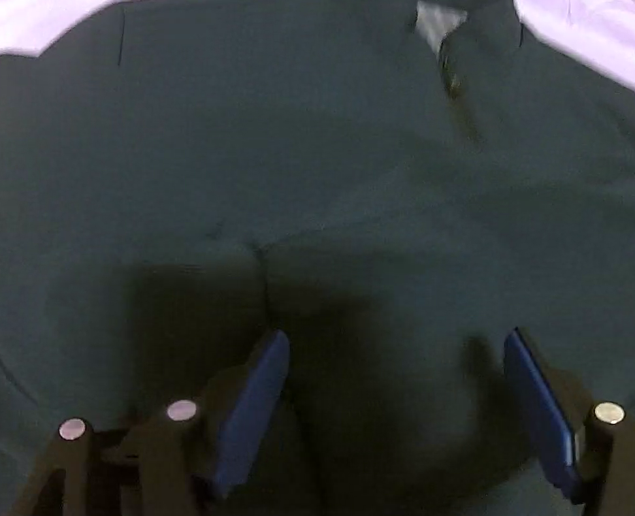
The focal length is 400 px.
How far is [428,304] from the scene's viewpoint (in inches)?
5.47

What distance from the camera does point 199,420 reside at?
0.082m

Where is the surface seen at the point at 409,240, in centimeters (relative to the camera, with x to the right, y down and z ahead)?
(3.5, -0.7, 15.2)

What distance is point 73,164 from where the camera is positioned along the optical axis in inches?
5.59

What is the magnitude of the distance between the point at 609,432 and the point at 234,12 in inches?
10.30

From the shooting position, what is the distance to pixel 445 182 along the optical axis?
0.573ft

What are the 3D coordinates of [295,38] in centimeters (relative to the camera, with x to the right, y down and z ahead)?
(-1.7, -12.3, 20.4)

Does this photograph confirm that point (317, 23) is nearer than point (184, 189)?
No

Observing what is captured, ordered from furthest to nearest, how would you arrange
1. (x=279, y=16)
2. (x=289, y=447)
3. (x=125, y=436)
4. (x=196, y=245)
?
1. (x=279, y=16)
2. (x=196, y=245)
3. (x=289, y=447)
4. (x=125, y=436)

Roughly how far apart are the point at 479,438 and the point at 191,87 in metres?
0.191

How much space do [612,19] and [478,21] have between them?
0.863 ft

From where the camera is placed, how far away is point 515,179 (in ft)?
0.612

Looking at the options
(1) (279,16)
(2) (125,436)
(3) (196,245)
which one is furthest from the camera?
(1) (279,16)

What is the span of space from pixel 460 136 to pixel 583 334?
0.121 meters

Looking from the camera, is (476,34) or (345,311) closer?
(345,311)

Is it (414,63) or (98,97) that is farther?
(414,63)

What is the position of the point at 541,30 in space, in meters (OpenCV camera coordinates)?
(0.216, -0.229, 0.308)

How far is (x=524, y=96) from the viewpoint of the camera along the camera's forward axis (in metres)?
0.227

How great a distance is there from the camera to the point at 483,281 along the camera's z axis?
14.4 cm

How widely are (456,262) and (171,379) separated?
0.111m

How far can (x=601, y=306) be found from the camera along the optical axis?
5.63 inches

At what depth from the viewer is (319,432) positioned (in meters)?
0.120

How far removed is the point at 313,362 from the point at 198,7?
21.4cm
